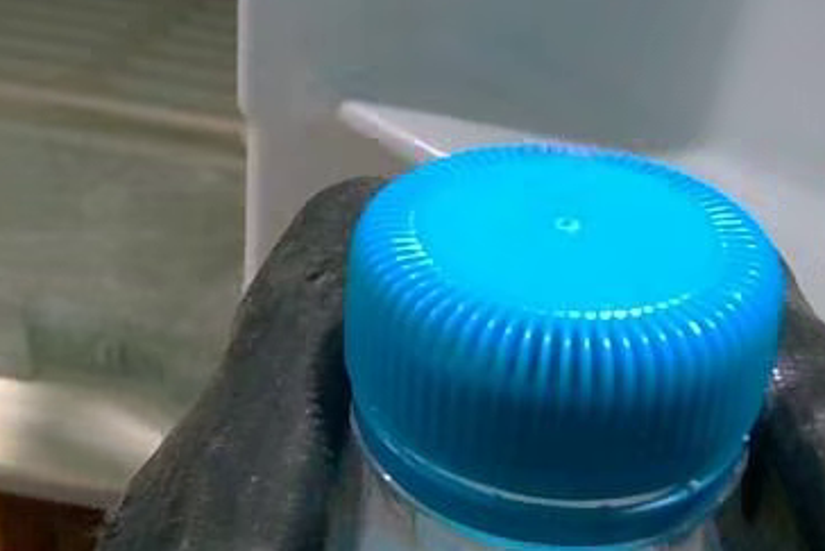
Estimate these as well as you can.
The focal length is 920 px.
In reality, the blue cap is thirty millimetres wide.
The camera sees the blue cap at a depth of fifty-eight millimetres.
